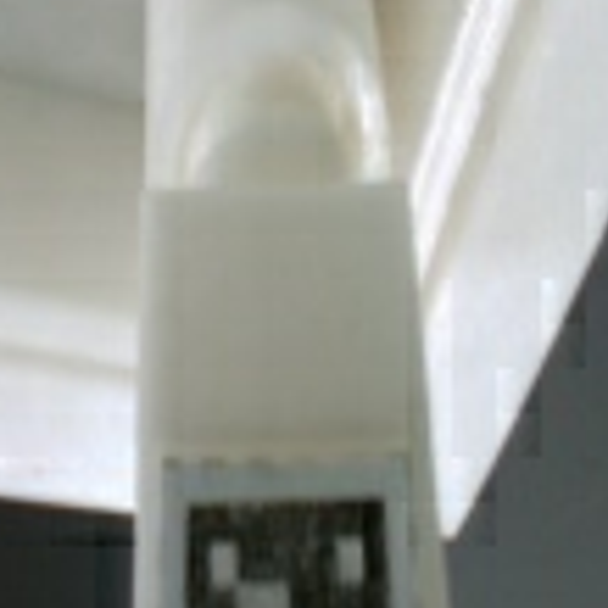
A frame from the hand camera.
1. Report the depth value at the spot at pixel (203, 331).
About 7.8 centimeters.
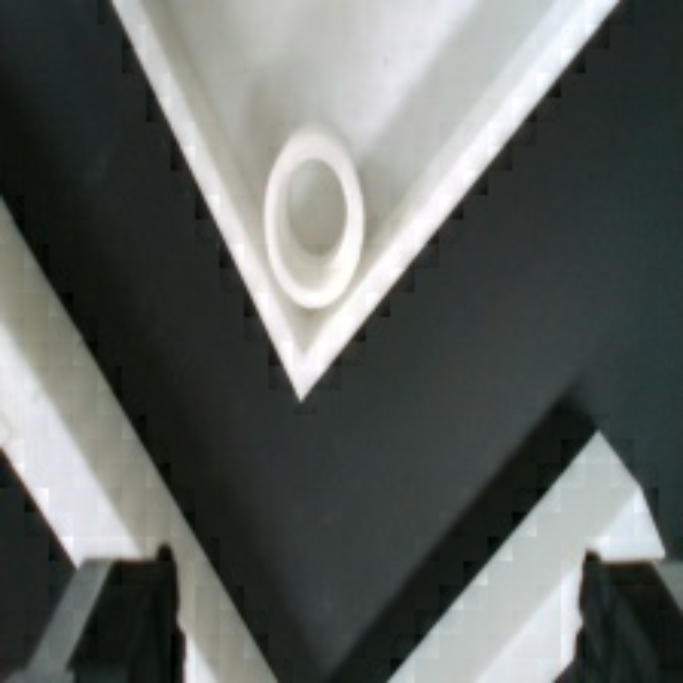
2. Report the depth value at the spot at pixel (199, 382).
About 19.1 centimeters.
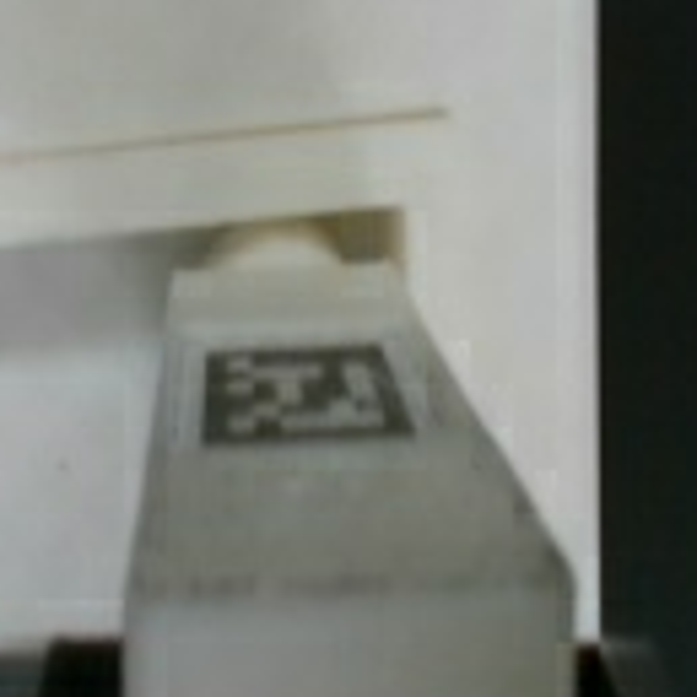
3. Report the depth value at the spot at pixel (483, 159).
About 11.9 centimeters.
